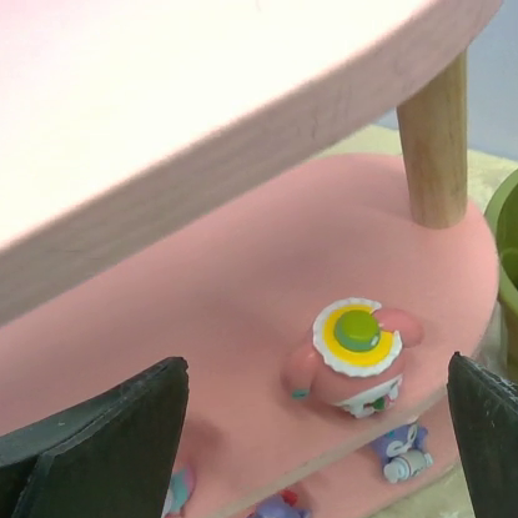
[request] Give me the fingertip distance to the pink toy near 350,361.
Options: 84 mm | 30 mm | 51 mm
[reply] 30 mm
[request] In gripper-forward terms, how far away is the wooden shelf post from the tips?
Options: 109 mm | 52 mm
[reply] 109 mm
